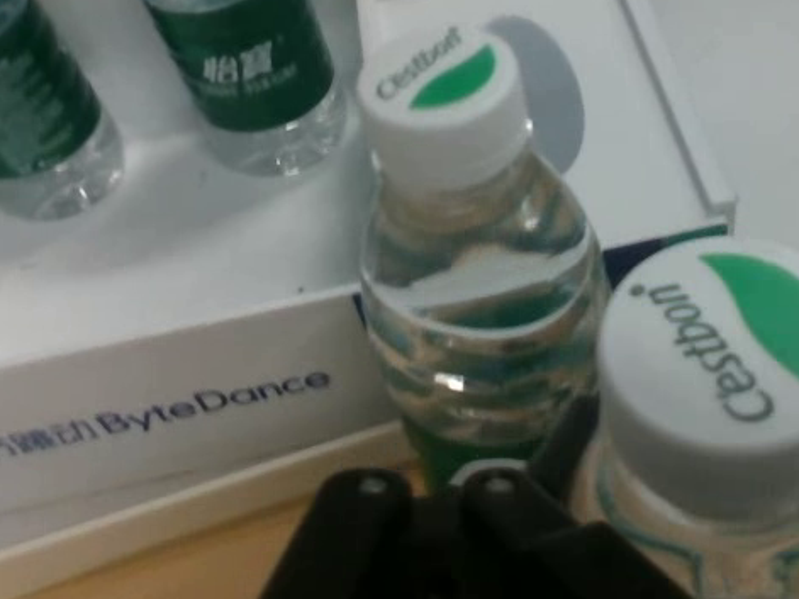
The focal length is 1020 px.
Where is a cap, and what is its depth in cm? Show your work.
Pixel: (733, 347)
Endpoints: (733, 240), (733, 518)
Size in the image = 518 - 240 = 278 px
Real size ≈ 4.0 cm
Depth = focal length × real size / size in the image = 1020 × 4.0 / 278 = 14.7 cm
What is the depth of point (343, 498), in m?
0.131
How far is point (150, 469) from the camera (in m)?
0.359
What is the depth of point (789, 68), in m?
0.464
